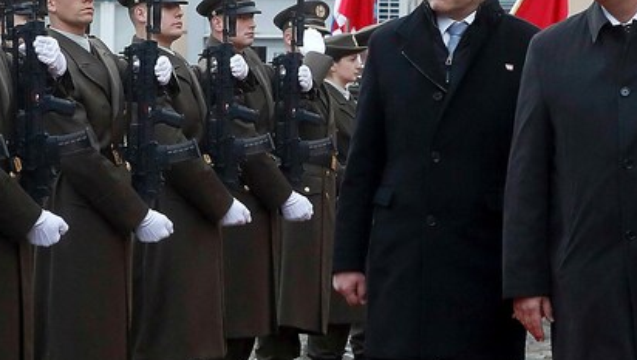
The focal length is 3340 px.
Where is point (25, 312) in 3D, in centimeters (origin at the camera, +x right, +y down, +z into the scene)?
(-93, 42, 1065)

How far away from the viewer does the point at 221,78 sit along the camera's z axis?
1316cm

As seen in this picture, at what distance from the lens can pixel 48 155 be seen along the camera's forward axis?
10906 millimetres

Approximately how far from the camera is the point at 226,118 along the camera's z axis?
13159mm

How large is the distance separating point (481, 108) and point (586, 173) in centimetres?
69

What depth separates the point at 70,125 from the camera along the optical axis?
36.7ft

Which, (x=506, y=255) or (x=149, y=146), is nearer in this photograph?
(x=506, y=255)

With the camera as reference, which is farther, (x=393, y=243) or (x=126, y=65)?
(x=126, y=65)

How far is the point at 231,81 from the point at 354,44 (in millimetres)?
3252

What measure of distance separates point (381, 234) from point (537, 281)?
2.65ft

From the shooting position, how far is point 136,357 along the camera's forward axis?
12321mm

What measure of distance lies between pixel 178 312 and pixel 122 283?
736 mm

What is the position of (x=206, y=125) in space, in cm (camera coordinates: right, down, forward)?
(-44, -21, 1305)

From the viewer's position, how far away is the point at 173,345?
1228 centimetres

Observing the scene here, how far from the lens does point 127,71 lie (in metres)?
12.1

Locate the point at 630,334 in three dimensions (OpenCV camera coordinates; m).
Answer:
(0.80, 0.40, 8.64)

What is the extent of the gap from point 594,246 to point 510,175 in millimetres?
334

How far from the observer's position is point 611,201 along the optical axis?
8671mm

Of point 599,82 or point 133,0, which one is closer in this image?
point 599,82

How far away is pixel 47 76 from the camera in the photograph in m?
11.1

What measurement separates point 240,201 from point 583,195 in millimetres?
5018
